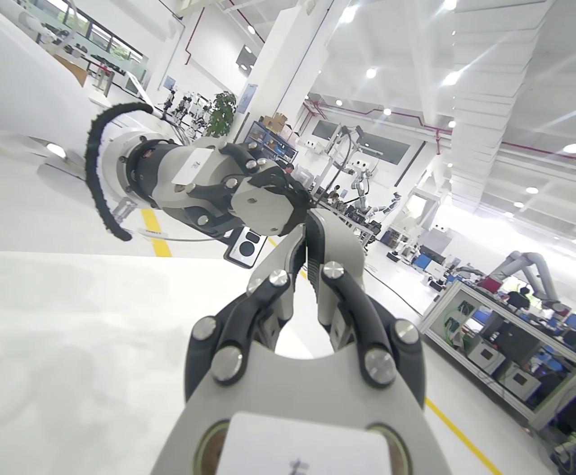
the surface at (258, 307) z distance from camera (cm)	7
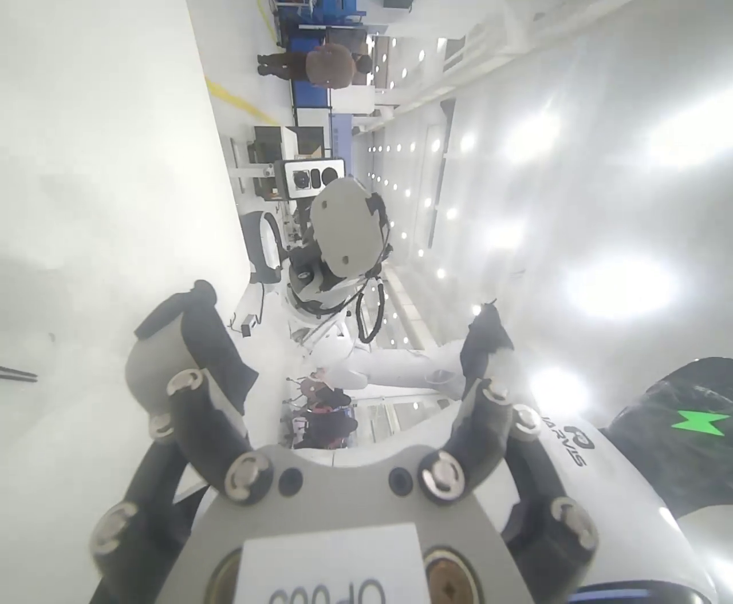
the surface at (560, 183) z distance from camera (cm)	277
